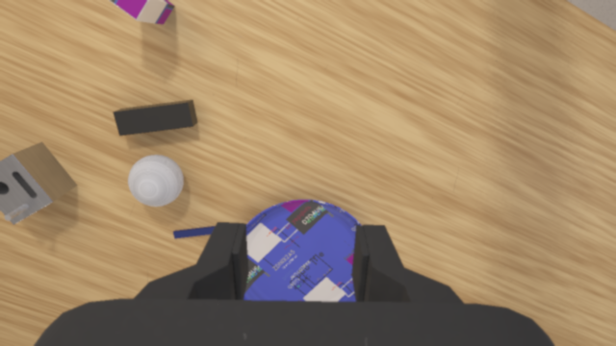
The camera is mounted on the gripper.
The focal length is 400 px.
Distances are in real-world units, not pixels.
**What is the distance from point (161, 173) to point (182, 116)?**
0.063 metres

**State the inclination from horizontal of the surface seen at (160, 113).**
0°

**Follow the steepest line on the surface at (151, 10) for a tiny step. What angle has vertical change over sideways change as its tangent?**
90°

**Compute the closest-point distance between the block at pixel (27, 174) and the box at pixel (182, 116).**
0.089 metres

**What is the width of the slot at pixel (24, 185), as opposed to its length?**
0.008 metres

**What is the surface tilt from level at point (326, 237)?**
0°

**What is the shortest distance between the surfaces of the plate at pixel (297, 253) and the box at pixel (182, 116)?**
0.124 metres

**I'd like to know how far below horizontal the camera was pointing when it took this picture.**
72°

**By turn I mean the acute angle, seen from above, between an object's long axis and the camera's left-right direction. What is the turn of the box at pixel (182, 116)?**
7°

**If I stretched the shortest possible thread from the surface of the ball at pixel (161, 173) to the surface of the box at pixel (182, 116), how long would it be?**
0.025 metres

